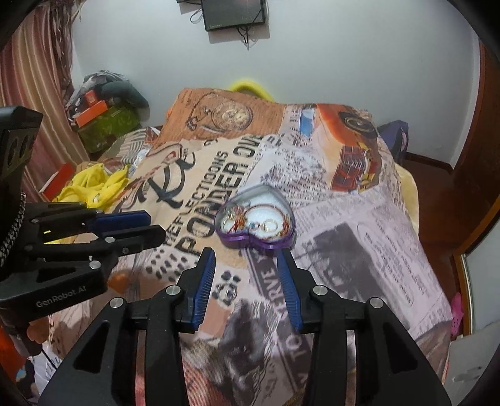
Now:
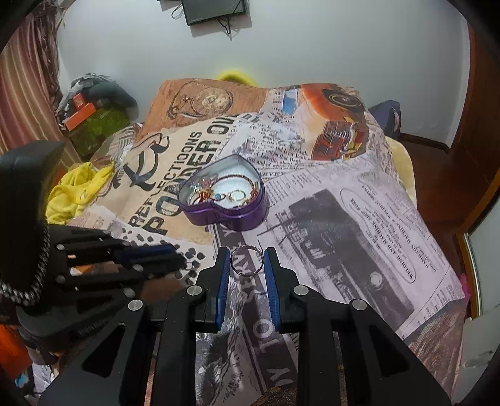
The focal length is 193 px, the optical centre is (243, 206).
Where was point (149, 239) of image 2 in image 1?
[183, 259]
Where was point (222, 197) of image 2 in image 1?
[257, 226]
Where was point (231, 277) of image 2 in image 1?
[266, 299]
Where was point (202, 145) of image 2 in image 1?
[230, 167]
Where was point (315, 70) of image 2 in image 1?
[328, 86]
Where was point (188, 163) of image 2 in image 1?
[216, 184]
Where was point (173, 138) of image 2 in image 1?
[199, 155]
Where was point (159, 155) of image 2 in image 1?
[186, 172]
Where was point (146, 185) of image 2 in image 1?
[174, 202]
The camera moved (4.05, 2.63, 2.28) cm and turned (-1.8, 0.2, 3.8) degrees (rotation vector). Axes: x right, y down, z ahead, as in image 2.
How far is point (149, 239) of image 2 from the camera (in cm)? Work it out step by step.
Same point in image 1: (183, 259)
Lens distortion: too large to triangulate
Estimated depth ≈ 21.3 cm
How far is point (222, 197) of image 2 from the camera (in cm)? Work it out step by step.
Same point in image 1: (257, 226)
Lens distortion: small
With the camera's turn undone = (257, 226) rotated by (1.8, -0.2, -3.8) degrees = (257, 219)
Disparity in x = 257 − 222 = 35 px
Pixels from centre = 257 − 243 = 14 px
Depth = (focal length × move right − pixels from centre × move ahead) ÷ disparity = (193 × 4.05 − 14 × 2.28) ÷ 35 = (781.65 − 31.92) ÷ 35 = 749.73 ÷ 35 = 21.4 cm
